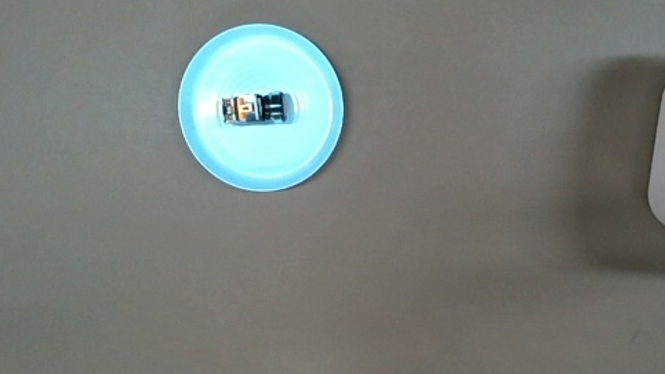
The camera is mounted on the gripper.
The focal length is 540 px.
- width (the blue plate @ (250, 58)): 18 centimeters.
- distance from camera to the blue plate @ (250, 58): 60 centimeters.
